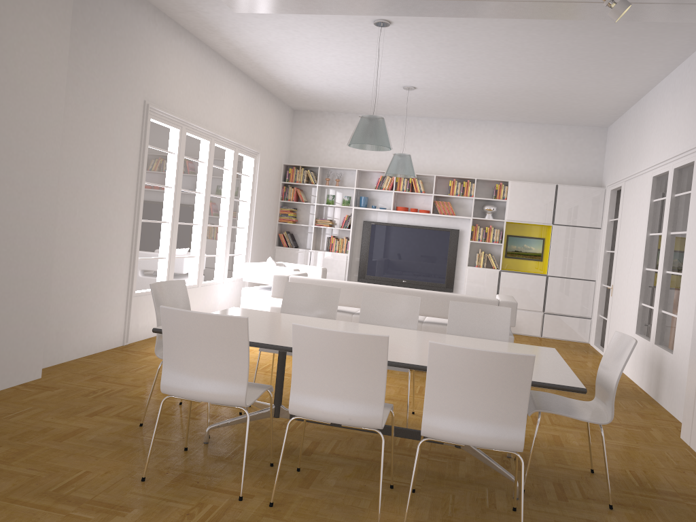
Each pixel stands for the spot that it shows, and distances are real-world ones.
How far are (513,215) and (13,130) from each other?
7.50 metres

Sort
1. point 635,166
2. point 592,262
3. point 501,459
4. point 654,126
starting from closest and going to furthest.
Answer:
point 501,459, point 654,126, point 635,166, point 592,262

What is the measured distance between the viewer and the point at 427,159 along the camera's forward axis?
10.5 meters

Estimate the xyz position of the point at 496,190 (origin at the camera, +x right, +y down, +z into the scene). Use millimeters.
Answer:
(2442, -949, 9909)

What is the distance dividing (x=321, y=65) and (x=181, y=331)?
5.53 meters

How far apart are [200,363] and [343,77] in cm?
601

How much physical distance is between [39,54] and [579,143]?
8223mm

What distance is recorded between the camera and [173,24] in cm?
656

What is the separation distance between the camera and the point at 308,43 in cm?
693

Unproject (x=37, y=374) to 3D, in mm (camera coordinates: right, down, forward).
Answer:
(-2446, 995, 4740)

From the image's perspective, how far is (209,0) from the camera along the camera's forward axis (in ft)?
19.2

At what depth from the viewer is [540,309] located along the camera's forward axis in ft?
31.9

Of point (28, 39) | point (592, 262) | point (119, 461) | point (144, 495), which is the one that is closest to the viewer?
point (144, 495)

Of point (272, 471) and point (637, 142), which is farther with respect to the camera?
point (637, 142)

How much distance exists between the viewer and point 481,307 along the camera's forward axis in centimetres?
475

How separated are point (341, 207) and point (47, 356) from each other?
630 cm

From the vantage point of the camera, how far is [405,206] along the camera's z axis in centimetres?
1045

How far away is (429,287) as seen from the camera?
33.8 ft

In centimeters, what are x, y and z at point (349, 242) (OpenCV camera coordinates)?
(2, -9, 1040)

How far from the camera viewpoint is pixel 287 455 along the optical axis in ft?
12.1

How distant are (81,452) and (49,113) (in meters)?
2.58

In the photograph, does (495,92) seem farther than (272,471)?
Yes

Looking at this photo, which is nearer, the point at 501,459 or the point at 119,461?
the point at 119,461
